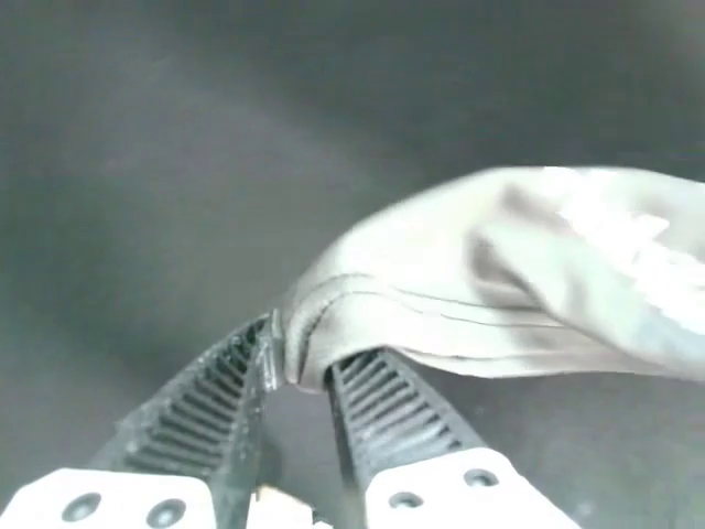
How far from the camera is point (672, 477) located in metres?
0.280

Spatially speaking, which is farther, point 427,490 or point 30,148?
point 30,148

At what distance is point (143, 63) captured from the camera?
0.316 metres

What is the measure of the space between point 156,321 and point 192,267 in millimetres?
41

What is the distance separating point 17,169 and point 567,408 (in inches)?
14.46

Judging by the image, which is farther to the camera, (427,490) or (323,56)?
(323,56)

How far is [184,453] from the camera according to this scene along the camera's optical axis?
83 millimetres

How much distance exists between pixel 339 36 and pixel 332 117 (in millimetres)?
48

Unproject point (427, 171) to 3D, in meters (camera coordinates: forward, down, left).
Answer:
(0.298, -0.051, -0.052)

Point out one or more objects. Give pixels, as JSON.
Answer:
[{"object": "shirt", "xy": [496, 277]}]

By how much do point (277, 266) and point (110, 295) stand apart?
0.108 m

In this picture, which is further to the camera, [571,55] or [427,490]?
[571,55]

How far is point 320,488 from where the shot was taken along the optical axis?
301mm

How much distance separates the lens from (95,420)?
318 mm

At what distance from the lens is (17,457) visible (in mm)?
322

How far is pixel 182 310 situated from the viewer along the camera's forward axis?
0.313 meters

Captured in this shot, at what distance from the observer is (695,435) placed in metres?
0.278

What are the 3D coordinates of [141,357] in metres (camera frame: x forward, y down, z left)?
(0.315, 0.062, 0.125)
